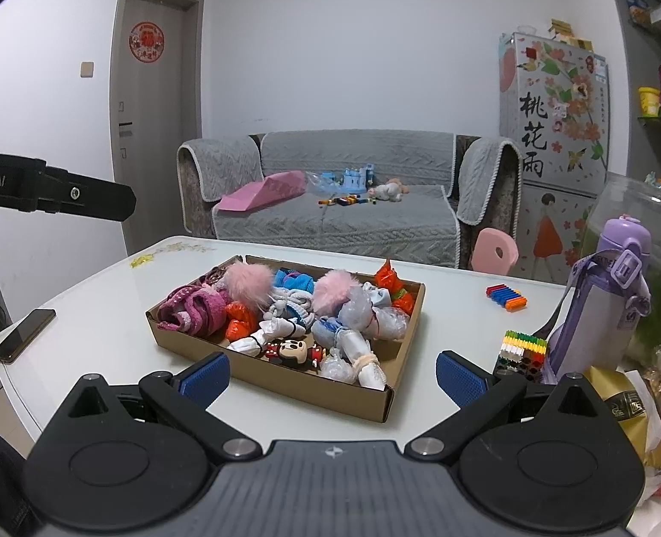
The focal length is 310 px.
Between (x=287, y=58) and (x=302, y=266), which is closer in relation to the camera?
(x=302, y=266)

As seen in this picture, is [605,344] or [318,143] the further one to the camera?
[318,143]

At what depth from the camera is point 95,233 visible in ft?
4.594

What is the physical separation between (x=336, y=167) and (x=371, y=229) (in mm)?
676

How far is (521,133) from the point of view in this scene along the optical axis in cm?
111.2

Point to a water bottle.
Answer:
(600,305)

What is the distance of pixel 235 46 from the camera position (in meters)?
1.795

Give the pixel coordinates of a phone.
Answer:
(25, 335)

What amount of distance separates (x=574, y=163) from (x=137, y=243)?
243.7cm

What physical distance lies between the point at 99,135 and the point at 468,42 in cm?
212.9

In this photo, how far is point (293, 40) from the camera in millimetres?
1689

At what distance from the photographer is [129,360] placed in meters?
0.358

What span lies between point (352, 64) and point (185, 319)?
1.871 metres

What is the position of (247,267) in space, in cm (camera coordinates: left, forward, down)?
(10.6, 40.2, -0.2)

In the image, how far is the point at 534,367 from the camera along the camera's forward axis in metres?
0.280

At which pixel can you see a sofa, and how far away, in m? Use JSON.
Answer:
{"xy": [348, 203], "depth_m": 1.426}

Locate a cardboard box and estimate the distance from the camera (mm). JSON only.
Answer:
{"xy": [286, 373], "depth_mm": 293}

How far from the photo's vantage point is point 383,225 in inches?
49.66

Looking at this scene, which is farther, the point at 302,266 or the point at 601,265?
the point at 302,266

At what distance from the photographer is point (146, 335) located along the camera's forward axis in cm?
41.2

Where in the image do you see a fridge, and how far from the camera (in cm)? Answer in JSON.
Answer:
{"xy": [553, 139], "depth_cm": 105.8}

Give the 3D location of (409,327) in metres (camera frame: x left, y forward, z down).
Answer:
(-0.087, 0.342, 0.064)
